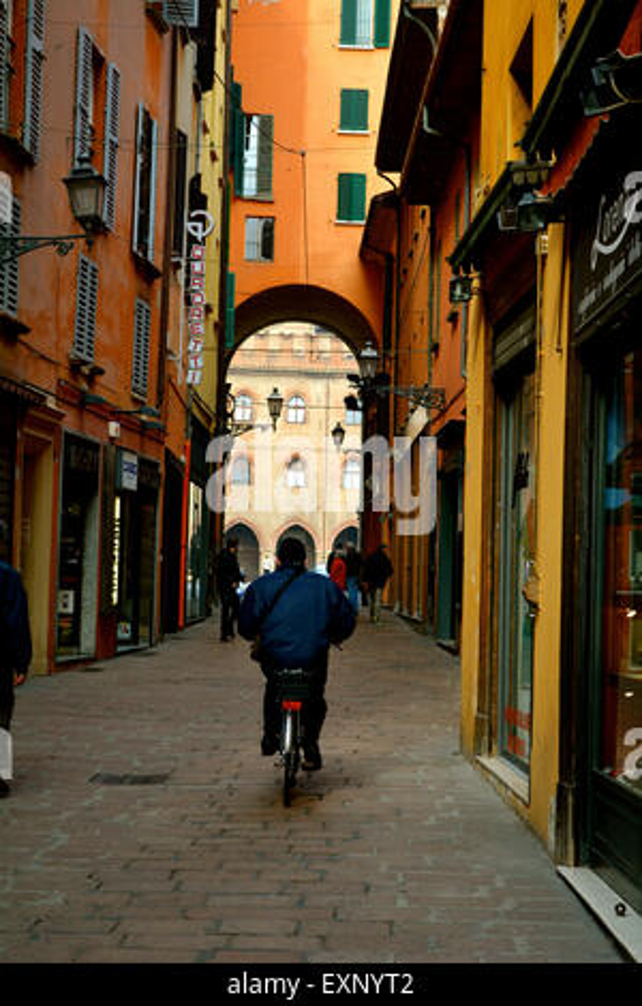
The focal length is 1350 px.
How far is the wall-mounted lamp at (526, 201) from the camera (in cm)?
718.0
